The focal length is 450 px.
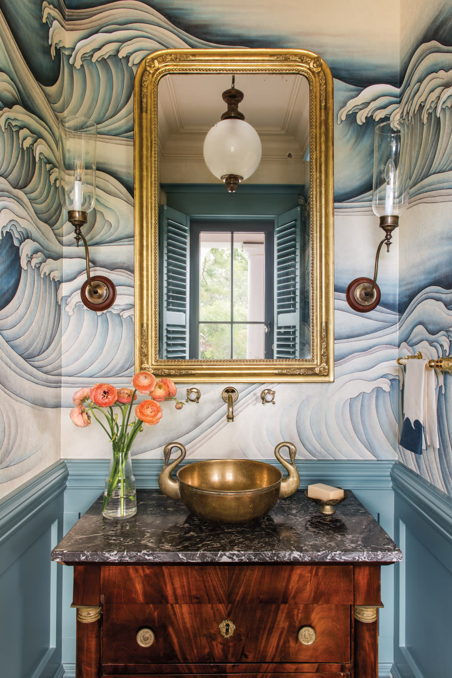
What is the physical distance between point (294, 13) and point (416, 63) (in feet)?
1.59

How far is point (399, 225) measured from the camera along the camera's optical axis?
166cm

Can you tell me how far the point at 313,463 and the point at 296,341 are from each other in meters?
0.45

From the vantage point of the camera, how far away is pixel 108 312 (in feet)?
5.45

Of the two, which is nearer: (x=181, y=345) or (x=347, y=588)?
(x=347, y=588)

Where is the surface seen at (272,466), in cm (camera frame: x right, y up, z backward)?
(15, -40, -142)

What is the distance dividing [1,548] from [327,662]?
89cm

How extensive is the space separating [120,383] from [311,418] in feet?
2.35

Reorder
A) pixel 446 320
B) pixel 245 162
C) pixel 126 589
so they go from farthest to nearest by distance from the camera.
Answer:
1. pixel 245 162
2. pixel 446 320
3. pixel 126 589

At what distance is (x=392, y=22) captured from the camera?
1652 mm

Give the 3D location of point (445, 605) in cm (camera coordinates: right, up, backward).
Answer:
(63, -77, -129)

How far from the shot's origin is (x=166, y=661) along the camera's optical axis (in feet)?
3.74

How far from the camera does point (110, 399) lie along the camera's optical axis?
4.21 ft

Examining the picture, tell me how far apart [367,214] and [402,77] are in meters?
0.50

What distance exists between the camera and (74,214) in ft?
4.81

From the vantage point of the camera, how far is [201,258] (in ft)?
5.31

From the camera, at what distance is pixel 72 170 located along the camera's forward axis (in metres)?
1.47

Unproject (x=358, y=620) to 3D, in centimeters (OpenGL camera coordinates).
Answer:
(34, -72, -115)

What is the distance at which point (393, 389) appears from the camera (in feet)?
5.48

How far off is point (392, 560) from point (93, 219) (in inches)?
56.9

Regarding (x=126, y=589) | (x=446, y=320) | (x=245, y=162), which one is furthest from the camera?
(x=245, y=162)

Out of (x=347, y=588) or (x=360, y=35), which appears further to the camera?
(x=360, y=35)

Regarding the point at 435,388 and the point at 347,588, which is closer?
the point at 347,588
